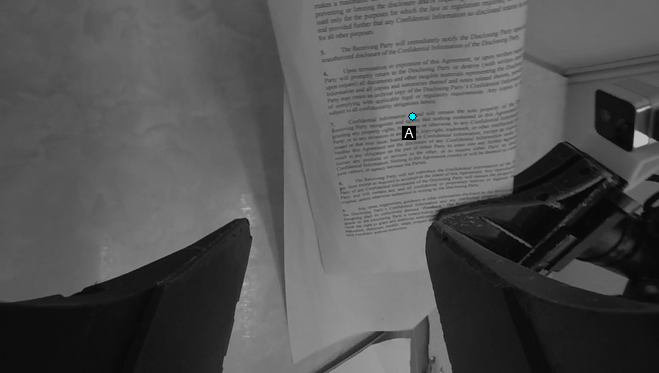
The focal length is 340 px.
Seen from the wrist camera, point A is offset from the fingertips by 0.052 m right.
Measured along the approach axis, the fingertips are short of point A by 0.101 m.
